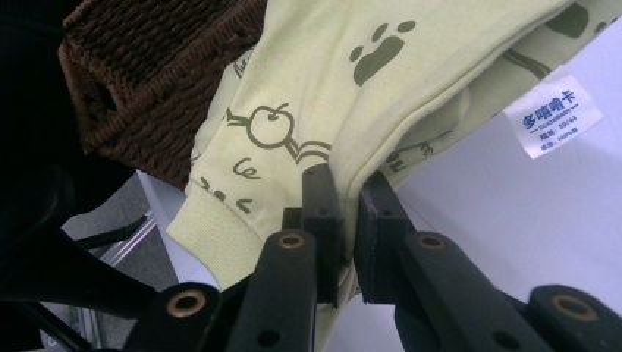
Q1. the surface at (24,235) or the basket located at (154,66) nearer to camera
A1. The surface at (24,235)

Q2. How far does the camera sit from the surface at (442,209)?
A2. Approx. 8.9 in

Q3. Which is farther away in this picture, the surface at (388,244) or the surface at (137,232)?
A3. The surface at (137,232)

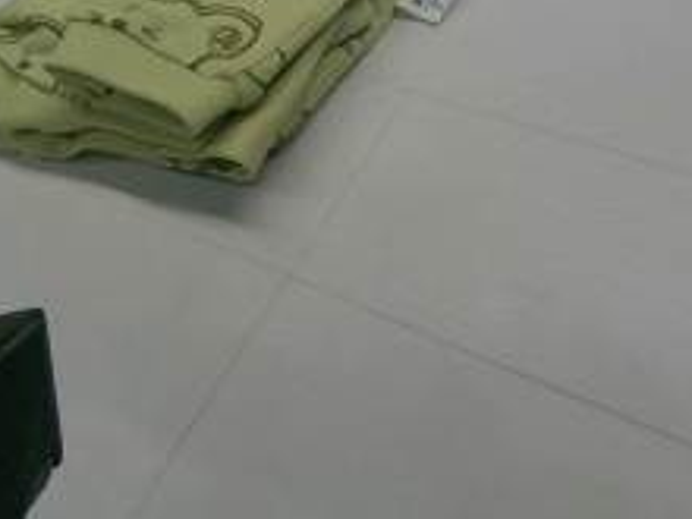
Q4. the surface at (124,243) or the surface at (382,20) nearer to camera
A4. The surface at (124,243)

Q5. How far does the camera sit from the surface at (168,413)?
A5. Approx. 8.0 in

